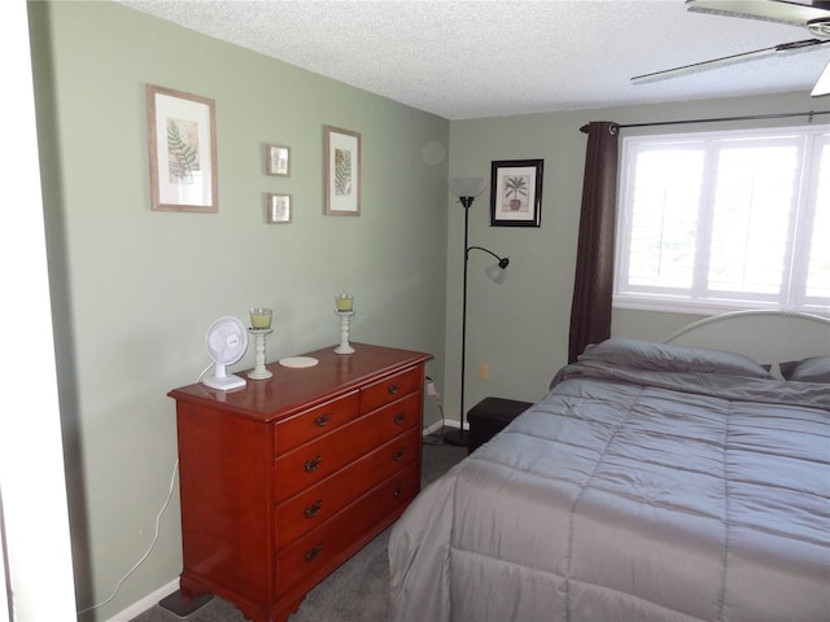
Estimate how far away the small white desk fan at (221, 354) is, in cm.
237.7
